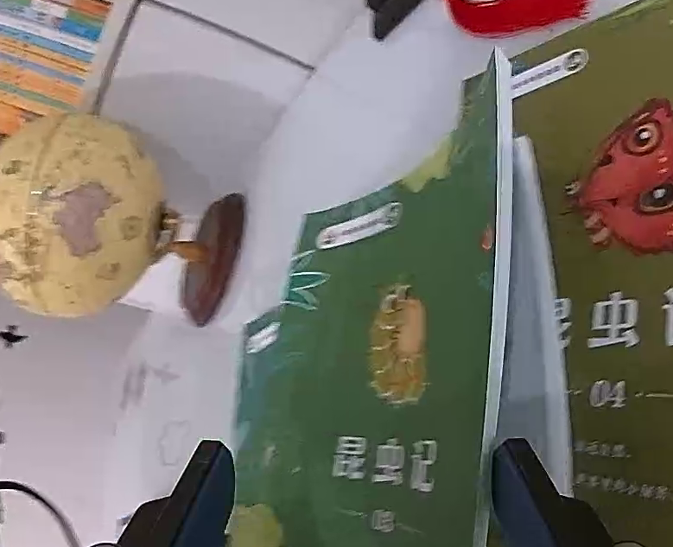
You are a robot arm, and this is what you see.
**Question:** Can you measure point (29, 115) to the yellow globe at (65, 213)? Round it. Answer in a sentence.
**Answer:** They're about 24 centimeters apart.

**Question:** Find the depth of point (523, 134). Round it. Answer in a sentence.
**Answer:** The depth is 19 centimeters.

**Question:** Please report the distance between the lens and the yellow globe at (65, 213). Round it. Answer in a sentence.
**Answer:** The yellow globe at (65, 213) sits about 37 centimeters away.

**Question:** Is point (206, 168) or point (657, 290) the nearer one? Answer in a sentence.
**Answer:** Point (657, 290) is closer.

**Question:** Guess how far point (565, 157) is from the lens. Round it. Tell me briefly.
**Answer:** Estimated at 17 centimeters.

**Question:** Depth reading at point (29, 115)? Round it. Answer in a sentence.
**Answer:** The camera is 52 centimeters from point (29, 115).

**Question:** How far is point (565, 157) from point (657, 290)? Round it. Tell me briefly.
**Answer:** Best guess: 6 centimeters.

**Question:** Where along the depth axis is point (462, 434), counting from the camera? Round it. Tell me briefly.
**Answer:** About 15 centimeters from the camera.

